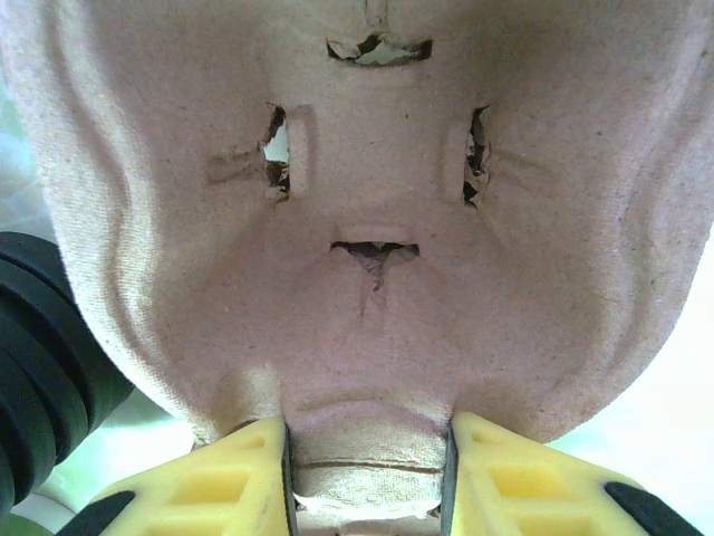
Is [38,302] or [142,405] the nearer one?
[38,302]

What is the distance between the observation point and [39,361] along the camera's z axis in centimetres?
14.1

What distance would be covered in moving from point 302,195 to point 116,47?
55mm

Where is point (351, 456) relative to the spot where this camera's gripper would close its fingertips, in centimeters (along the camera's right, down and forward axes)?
(-0.3, 0.0, -0.9)

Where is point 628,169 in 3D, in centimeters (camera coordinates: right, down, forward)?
(4.5, -1.7, 7.2)

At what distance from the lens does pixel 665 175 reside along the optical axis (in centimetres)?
7.1

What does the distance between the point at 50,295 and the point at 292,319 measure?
10.6 cm

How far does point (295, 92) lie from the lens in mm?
106

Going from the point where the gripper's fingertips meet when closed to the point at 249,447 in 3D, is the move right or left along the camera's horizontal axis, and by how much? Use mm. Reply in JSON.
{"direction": "left", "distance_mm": 22}

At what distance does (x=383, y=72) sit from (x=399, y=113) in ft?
0.035

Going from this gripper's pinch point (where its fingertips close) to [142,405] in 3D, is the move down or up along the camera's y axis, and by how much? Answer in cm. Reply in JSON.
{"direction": "down", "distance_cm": 2.5}

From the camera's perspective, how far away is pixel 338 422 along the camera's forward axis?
85 millimetres

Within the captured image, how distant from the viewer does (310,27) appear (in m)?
0.095

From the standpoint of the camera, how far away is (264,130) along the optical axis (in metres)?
0.107

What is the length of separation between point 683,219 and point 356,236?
7.1cm

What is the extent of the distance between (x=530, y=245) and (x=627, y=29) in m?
0.042

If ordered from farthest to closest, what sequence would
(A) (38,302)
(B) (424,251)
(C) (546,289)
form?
(A) (38,302), (B) (424,251), (C) (546,289)

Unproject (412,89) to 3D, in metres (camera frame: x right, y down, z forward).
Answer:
(0.013, -0.044, 0.106)

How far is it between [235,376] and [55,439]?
104 mm

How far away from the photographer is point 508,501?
59 millimetres

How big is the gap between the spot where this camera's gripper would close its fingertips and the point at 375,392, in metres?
0.013

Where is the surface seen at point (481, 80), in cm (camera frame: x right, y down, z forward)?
(2.8, -4.3, 9.8)

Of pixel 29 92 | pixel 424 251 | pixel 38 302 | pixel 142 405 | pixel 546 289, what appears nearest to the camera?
pixel 29 92

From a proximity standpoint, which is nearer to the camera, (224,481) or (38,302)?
(224,481)

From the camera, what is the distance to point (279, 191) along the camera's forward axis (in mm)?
115

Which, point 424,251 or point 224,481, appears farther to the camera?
point 424,251

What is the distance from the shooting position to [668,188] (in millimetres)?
72
